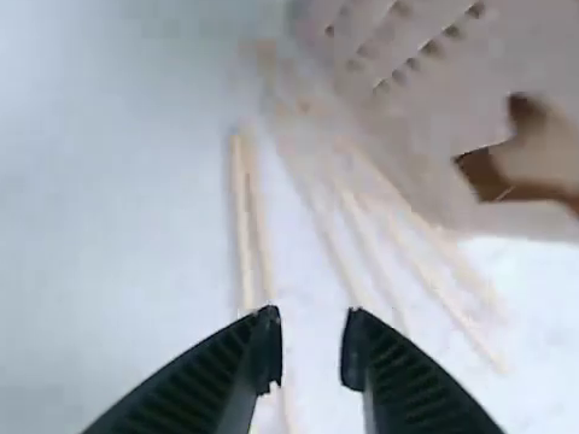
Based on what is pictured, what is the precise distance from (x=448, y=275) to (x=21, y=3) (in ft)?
0.837

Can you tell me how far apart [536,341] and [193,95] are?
0.237 meters

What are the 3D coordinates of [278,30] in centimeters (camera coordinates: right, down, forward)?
(-0.6, -9.6, 28.3)

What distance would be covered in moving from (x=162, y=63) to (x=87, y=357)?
5.72 inches

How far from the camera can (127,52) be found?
0.267m

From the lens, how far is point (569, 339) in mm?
325

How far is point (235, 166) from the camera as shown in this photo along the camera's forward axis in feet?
0.905

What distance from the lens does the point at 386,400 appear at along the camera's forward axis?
0.311ft

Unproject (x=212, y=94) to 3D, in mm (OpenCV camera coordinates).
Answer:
(-38, -61, 276)

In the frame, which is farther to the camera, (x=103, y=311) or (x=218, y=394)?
(x=103, y=311)

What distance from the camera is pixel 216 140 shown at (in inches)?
10.81

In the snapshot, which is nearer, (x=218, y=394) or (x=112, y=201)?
(x=218, y=394)

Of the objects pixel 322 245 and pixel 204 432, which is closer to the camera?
pixel 204 432

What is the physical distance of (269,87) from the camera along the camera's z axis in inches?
11.08

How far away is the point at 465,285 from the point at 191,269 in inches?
5.99

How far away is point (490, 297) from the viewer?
0.311m

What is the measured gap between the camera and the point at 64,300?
252mm

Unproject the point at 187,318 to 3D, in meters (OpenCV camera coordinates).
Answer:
(-0.050, 0.050, 0.267)

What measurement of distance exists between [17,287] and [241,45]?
0.158 metres

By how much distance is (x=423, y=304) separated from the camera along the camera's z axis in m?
0.301

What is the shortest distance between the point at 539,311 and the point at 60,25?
0.298m
